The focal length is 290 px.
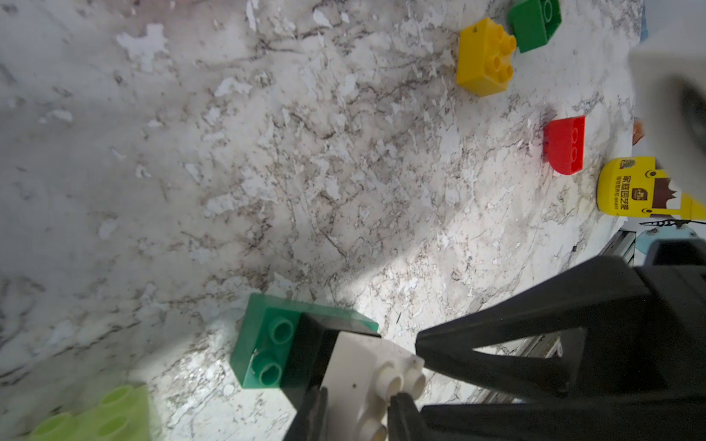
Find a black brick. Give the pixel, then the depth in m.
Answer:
(309, 343), 0.111 m

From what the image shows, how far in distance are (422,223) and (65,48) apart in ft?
0.565

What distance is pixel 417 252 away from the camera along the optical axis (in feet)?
0.625

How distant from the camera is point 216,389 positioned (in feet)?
0.398

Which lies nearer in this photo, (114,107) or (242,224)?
(114,107)

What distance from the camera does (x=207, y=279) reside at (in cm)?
11.7

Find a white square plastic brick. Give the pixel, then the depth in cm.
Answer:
(358,361), 9.1 cm

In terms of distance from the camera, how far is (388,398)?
0.085 m

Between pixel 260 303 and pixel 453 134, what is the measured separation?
0.160m

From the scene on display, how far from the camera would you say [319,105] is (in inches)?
5.52

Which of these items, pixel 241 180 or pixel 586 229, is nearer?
pixel 241 180

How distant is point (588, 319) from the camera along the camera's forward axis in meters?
0.096

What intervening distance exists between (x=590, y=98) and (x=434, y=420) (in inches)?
15.85

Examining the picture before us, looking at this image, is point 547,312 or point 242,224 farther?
point 242,224

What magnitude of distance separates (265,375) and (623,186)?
0.465m

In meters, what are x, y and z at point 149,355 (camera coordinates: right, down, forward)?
(-0.076, 0.048, 0.106)

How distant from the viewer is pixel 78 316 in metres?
0.094

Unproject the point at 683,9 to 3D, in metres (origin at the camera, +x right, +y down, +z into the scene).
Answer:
(0.483, -0.288, 0.440)

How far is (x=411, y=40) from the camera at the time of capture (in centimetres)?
17.1
